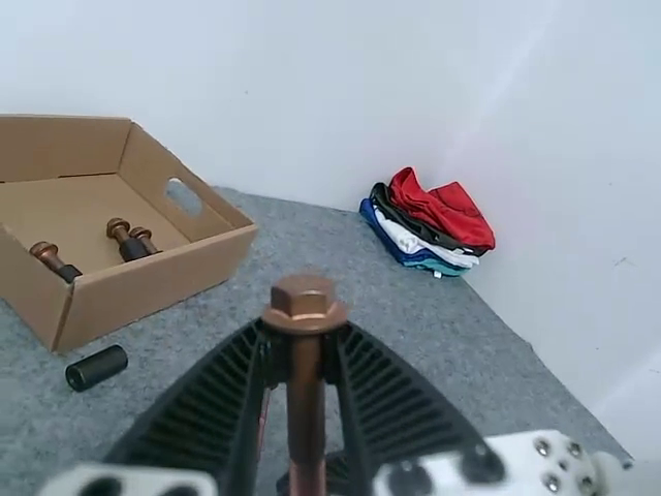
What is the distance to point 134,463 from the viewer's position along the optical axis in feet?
0.247

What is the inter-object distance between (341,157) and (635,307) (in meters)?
0.450

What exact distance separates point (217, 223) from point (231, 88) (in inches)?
7.06

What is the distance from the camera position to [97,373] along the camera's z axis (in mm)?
301

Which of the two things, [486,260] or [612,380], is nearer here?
[612,380]

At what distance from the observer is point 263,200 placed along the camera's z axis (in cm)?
64.8

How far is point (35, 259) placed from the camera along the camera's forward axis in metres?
0.284

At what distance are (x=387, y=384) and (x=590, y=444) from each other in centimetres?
61.1

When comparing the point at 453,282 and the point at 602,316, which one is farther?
the point at 453,282

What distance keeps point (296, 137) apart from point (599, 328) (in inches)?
19.39

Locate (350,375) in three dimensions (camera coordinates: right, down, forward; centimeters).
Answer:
(0.5, 2.7, 10.0)

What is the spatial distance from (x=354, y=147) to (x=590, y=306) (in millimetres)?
405

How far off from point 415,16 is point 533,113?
256 mm

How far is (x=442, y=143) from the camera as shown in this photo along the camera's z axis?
31.53 inches

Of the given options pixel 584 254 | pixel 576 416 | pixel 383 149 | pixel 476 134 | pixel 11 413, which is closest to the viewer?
pixel 11 413

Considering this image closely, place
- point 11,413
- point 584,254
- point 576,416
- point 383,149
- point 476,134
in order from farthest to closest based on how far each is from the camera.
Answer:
point 476,134, point 383,149, point 584,254, point 576,416, point 11,413

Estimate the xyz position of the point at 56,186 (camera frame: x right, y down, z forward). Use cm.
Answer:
(-25.9, -5.8, 44.5)

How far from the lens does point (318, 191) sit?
0.724 m

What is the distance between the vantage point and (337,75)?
607 millimetres

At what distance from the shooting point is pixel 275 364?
4.58 inches

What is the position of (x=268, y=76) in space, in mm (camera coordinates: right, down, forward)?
(-73, -204, 558)

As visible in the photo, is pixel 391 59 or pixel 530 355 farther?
pixel 530 355

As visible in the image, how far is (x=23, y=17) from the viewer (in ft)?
1.310
